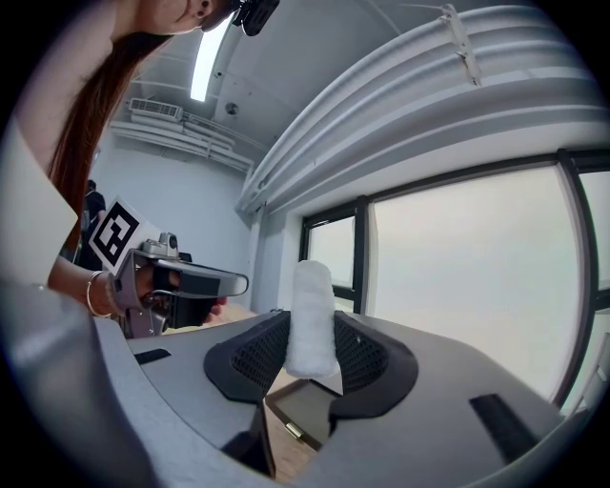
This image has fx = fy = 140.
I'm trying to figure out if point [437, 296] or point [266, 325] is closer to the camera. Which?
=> Point [266, 325].
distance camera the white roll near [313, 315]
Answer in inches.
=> 4 inches.
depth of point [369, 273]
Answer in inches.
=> 45 inches.
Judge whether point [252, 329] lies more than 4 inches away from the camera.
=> No.
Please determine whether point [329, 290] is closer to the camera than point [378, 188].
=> Yes.
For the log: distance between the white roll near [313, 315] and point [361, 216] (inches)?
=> 48 inches.
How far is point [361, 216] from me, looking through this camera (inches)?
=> 47 inches.
